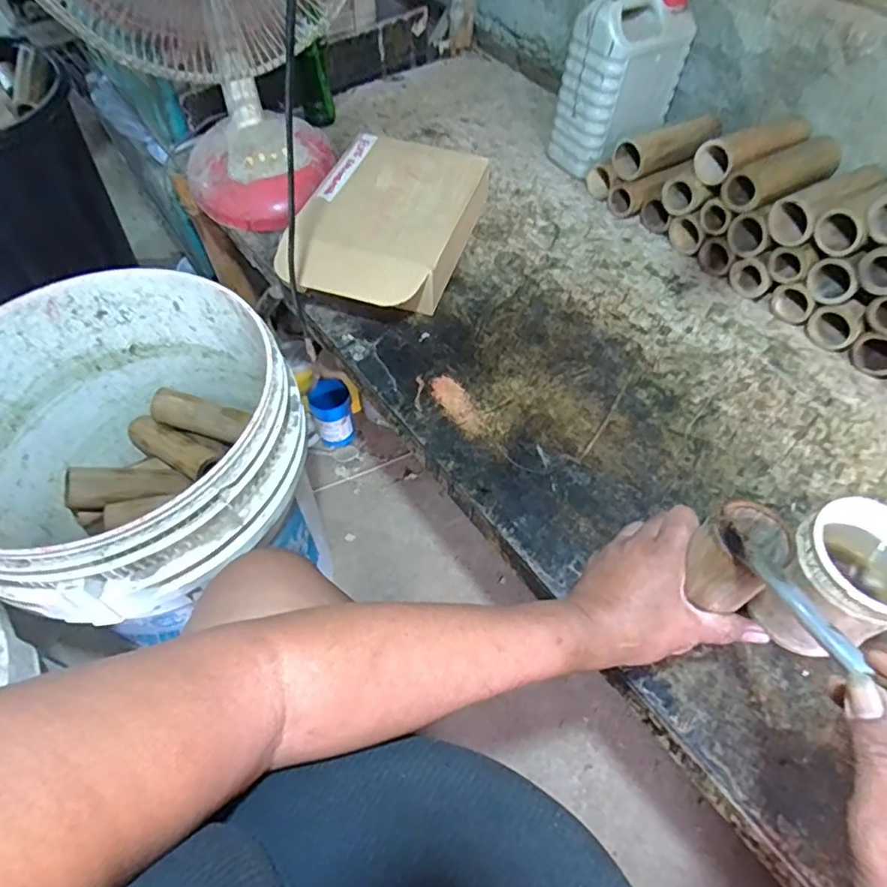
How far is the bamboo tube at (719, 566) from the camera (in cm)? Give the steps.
Endpoints: (687, 600), (775, 513)
Physical size ≈ 8.8 cm
Size in the image = sqrt((775 - 687)^2 + (600 - 513)^2) = 124 px
Focal length ≈ 590 px
Depth = focal length * physical size / size in the image = 590 * 8.8 / 124 = 41.9 cm
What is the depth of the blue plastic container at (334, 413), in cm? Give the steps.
Endpoints: (325, 378), (335, 448)
Physical size ≈ 15.3 cm
Size in the image = sqrt((335 - 325)^2 + (448 - 378)^2) = 71 px
Depth = focal length * physical size / size in the image = 590 * 15.3 / 71 = 127.1 cm
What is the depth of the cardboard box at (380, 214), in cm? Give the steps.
Endpoints: (298, 211), (465, 248)
Physical size ≈ 23.3 cm
Size in the image = sqrt((465 - 298)^2 + (248 - 211)^2) = 171 px
Depth = focal length * physical size / size in the image = 590 * 23.3 / 171 = 80.4 cm
